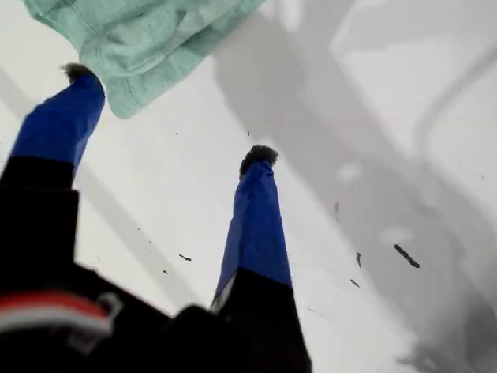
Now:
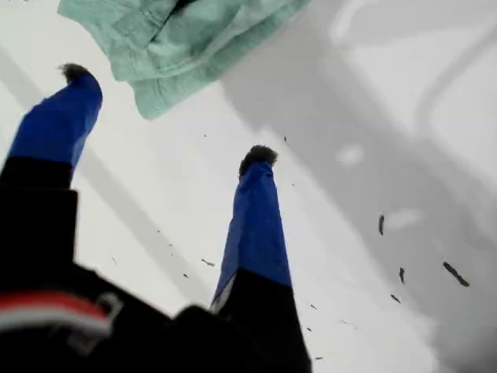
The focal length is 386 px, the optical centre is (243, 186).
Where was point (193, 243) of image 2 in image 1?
[171, 239]
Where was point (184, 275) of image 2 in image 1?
[164, 271]
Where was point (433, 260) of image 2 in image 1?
[386, 245]
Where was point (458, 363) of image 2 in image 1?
[418, 345]
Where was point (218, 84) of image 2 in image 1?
[185, 82]
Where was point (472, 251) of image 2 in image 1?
[418, 232]
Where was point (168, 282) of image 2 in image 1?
[150, 280]
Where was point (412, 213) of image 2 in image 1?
[362, 198]
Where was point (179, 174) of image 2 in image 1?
[155, 170]
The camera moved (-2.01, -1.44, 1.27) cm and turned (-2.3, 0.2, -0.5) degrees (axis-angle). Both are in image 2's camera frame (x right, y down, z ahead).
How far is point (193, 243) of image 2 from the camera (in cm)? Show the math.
In image 1: (171, 239)
Lens distortion: small
Without the rotation = (171, 239) rotated by (2.3, -0.2, 0.5) degrees = (170, 223)
Shift in x = 170 - 193 = -23 px
Pixels from centre = 170 - 243 = -73 px
Depth = (focal length × move right - pixels from centre × move ahead) / shift = (386 × (-2.01) - (-73) × 1.27) / (-23) = (-775.86 - (-92.71)) / (-23) = -683.15 / (-23) = 29.7 cm
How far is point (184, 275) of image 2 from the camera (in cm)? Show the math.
In image 1: (164, 271)
Lens distortion: small
Without the rotation = (164, 271) rotated by (2.3, -0.2, 0.5) degrees = (163, 254)
Shift in x = 163 - 184 = -21 px
Pixels from centre = 163 - 243 = -80 px
Depth = (focal length × move right - pixels from centre × move ahead) / shift = (386 × (-2.01) - (-80) × 1.27) / (-21) = (-775.86 - (-101.6)) / (-21) = -674.26 / (-21) = 32.1 cm
